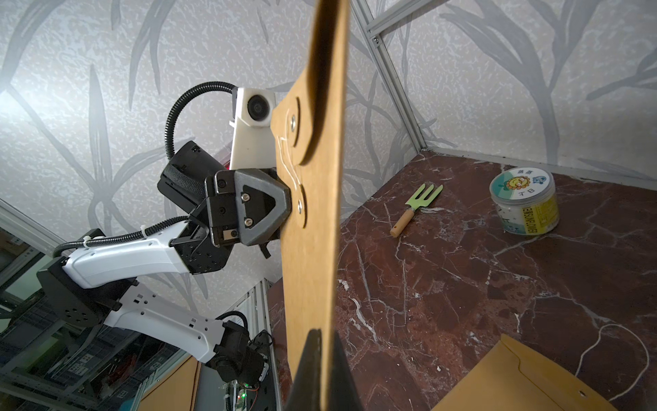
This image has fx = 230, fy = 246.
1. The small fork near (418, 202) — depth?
It's about 62.6 cm away.
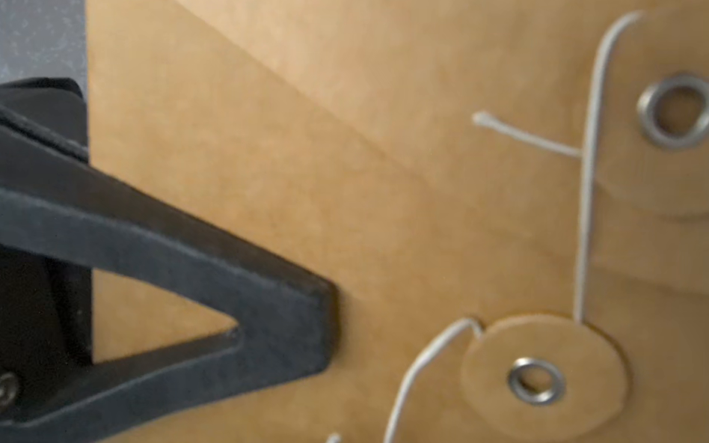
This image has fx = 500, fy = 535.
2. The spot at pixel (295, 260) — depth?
It's about 8.5 cm away.
